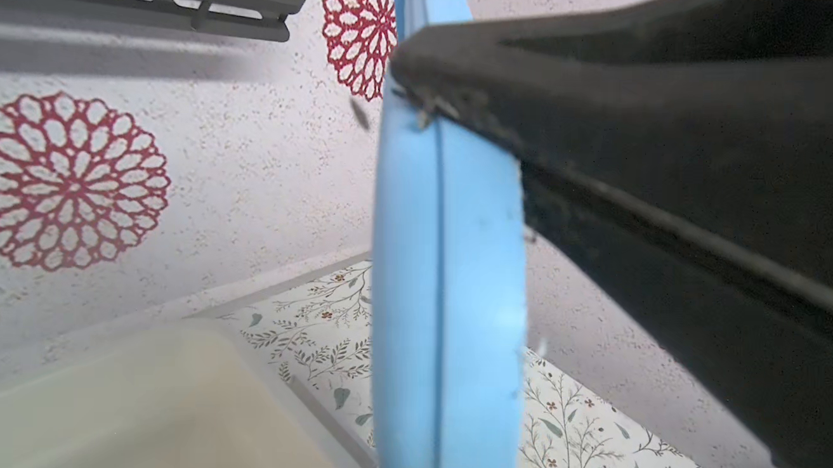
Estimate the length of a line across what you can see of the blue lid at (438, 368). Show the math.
Real size: about 2.2 cm
Opposite edges: (373, 368), (522, 369)
Size in pixels = sqrt((522 - 373)^2 + (369 - 368)^2) = 149 px
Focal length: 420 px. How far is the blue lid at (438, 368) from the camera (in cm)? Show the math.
Depth = focal length * real size / size in pixels = 420 * 2.2 / 149 = 6.2 cm
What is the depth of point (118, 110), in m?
0.421
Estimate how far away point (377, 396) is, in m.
0.065
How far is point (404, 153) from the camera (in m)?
0.063
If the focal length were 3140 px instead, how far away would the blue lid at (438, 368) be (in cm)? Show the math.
Depth = focal length * real size / size in pixels = 3140 * 2.2 / 149 = 46.4 cm
